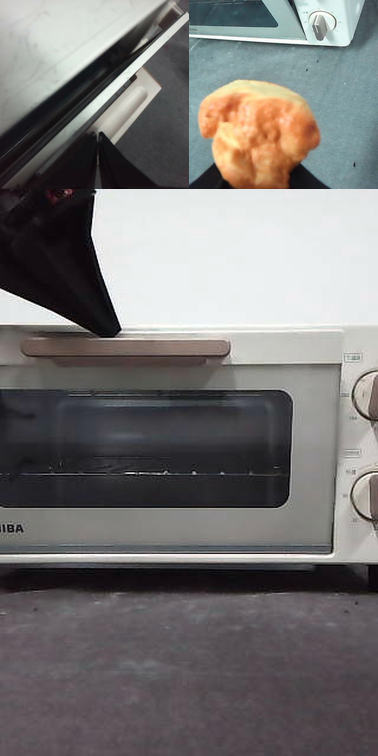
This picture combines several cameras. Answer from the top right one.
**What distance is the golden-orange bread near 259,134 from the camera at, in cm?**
8.0 centimeters

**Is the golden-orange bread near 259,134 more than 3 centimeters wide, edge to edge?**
yes

